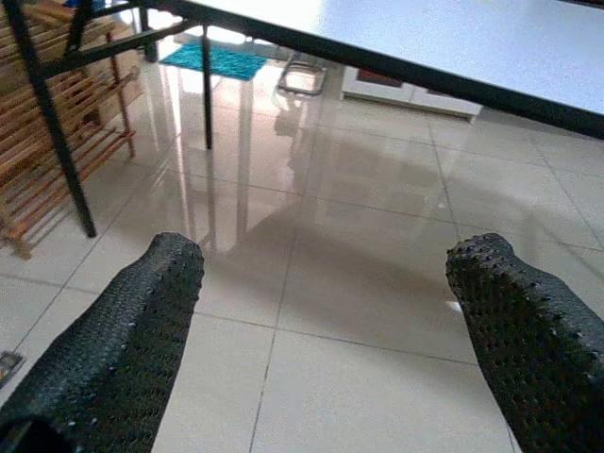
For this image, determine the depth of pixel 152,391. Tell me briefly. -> Somewhere near 8 cm.
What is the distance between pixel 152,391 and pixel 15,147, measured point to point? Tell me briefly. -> Approximately 102 cm.
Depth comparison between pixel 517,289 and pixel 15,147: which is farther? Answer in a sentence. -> The more distant is pixel 15,147.
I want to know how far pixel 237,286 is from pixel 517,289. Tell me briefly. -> ~92 cm
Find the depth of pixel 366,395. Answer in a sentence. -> The camera is 80 cm from pixel 366,395.
